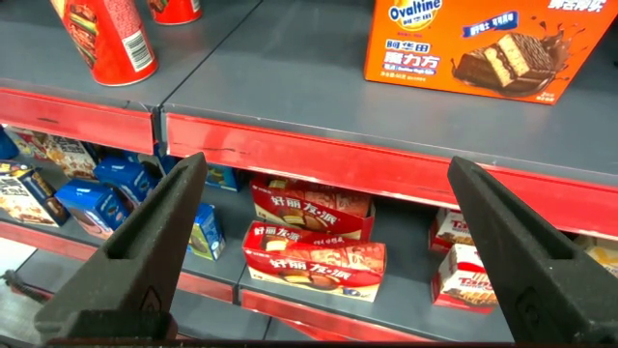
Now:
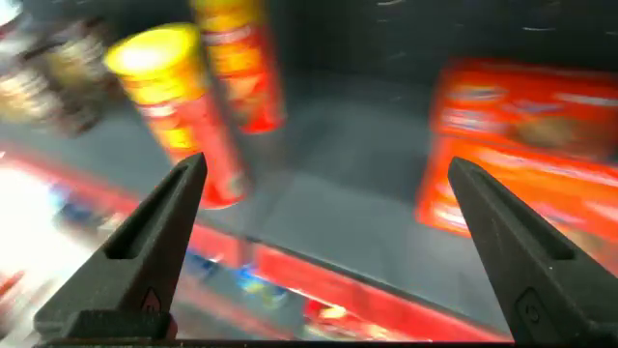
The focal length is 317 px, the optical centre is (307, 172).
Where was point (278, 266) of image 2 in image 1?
[197, 137]
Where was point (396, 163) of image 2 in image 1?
[332, 41]
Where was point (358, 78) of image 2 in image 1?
out of view
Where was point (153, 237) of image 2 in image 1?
on the gripper
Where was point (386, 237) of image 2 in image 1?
[325, 94]
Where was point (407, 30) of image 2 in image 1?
out of view
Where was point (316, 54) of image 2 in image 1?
out of view
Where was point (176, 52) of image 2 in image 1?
out of view
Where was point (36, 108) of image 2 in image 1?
out of view
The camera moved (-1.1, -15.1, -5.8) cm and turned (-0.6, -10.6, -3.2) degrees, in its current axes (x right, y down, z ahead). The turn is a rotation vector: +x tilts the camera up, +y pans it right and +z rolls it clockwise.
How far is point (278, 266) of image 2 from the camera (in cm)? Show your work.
In image 1: (197, 137)
Lens distortion: small
Without the rotation = (197, 137) rotated by (0.6, 10.6, 3.2) degrees = (261, 131)
Disparity in y = 131 - 266 = -135 px
Pixels from centre = 131 - 172 = -41 px
Depth = (focal length × move down - pixels from centre × move ahead) / disparity = (317 × (-15.1) - (-41) × (-5.8)) / (-135) = (-4786.7 - 237.8) / (-135) = -5024.5 / (-135) = 37.2 cm
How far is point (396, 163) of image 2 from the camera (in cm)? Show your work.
In image 1: (332, 41)
Lens distortion: small
Without the rotation = (332, 41) rotated by (0.6, 10.6, 3.2) degrees = (401, 36)
Disparity in y = 36 - 163 = -127 px
Pixels from centre = 36 - 172 = -136 px
Depth = (focal length × move down - pixels from centre × move ahead) / disparity = (317 × (-15.1) - (-136) × (-5.8)) / (-127) = (-4786.7 - 788.8) / (-127) = -5575.5 / (-127) = 43.9 cm
